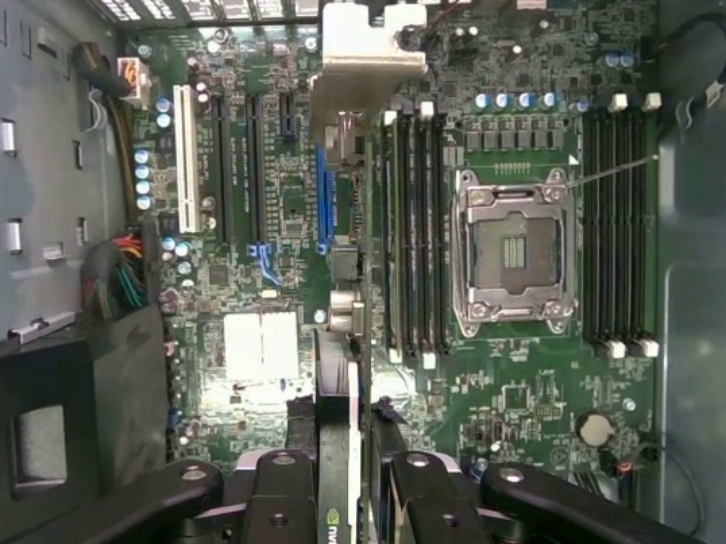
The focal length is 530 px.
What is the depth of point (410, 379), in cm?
33.2
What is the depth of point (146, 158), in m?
0.317
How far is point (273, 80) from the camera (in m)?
0.321
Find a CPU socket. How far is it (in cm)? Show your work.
Position in the image: (513, 232)
Edges: (512, 186), (514, 321)
Span in the image = sqrt((514 - 512)^2 + (321 - 186)^2) = 135 px
Real span ≈ 8.3 cm
Distance = focal length * real span / span in the image = 530 * 8.3 / 135 = 32.6 cm
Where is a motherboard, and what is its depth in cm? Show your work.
Position in the image: (501, 267)
Edges: (159, 234), (654, 220)
Span in the image = sqrt((654 - 159)^2 + (234 - 220)^2) = 495 px
Real span ≈ 30.6 cm
Distance = focal length * real span / span in the image = 530 * 30.6 / 495 = 32.8 cm
